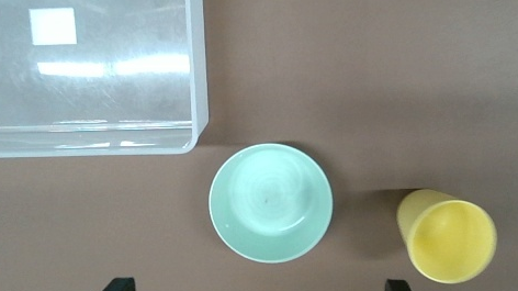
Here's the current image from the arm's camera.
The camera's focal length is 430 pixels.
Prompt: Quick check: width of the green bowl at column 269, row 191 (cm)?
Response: ~12.2 cm

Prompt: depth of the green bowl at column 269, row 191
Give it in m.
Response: ~0.456 m

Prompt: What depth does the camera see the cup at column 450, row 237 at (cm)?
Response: ~43.5 cm

